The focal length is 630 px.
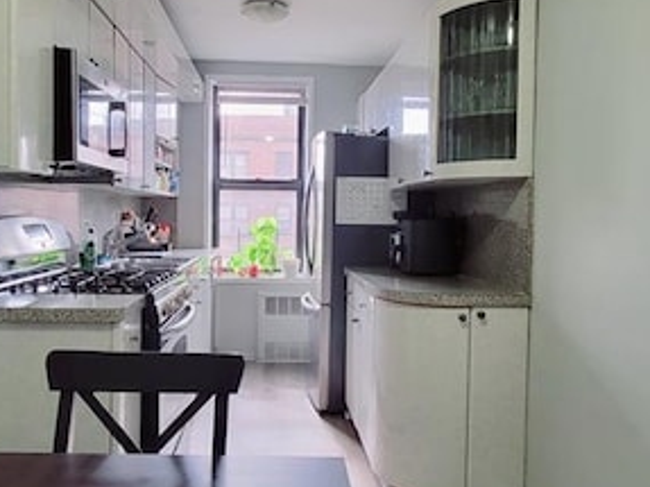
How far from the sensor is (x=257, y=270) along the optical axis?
16.5 ft

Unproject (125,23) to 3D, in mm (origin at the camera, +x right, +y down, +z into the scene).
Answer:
(-971, -1067, 2949)

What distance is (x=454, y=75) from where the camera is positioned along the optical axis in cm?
262

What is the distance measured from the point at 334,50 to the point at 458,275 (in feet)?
6.91

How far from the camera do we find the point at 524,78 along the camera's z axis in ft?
7.86

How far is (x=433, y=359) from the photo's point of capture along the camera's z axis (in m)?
2.44

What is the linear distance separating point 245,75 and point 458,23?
2703 millimetres

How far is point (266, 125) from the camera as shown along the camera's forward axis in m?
5.23

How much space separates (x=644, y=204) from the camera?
172 cm

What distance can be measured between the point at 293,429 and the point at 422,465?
1.17 m

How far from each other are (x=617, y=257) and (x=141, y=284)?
5.71 feet

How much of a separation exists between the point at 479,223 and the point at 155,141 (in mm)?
1989

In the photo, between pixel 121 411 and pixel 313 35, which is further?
pixel 313 35

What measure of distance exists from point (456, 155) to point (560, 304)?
75 centimetres

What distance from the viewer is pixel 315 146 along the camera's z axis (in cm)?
402

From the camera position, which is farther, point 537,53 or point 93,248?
point 93,248

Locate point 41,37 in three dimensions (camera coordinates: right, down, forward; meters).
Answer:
(-0.97, -0.70, 2.06)

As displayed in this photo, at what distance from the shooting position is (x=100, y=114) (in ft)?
8.15

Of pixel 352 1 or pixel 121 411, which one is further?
pixel 352 1

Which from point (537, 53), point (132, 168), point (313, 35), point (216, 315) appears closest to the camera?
point (537, 53)

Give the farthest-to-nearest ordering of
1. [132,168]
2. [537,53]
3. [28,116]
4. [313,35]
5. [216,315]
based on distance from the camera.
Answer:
[216,315] → [313,35] → [132,168] → [537,53] → [28,116]

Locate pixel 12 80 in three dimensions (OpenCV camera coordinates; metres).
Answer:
(-0.99, -0.51, 1.90)

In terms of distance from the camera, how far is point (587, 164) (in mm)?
2012
